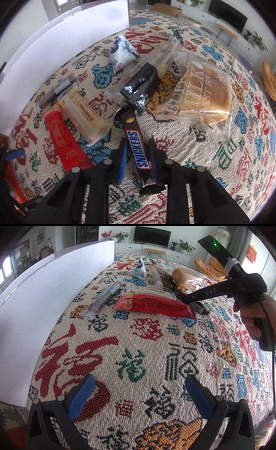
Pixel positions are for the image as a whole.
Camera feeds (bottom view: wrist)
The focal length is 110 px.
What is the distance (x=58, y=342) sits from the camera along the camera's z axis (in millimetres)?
122

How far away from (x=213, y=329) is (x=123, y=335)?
0.576 ft

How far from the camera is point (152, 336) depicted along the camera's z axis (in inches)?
5.81

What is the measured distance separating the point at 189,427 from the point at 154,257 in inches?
25.74

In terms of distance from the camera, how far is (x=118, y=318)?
156mm

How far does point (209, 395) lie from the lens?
0.063m

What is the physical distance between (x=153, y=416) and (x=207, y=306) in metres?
0.271

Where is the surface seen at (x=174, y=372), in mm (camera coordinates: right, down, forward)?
(43, 35, 124)

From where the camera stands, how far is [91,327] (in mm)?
143

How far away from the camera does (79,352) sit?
0.121 m

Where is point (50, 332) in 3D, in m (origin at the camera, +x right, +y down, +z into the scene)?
(-0.145, -0.019, 0.128)

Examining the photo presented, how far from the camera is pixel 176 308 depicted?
0.146 m

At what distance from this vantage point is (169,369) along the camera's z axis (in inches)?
4.93

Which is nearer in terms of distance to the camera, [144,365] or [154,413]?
[154,413]

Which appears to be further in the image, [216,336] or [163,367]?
[216,336]

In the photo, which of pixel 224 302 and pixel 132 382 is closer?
pixel 132 382

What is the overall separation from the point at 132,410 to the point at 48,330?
0.542 feet

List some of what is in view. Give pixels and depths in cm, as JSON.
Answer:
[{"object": "woven cloth", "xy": [141, 346], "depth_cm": 13.7}]
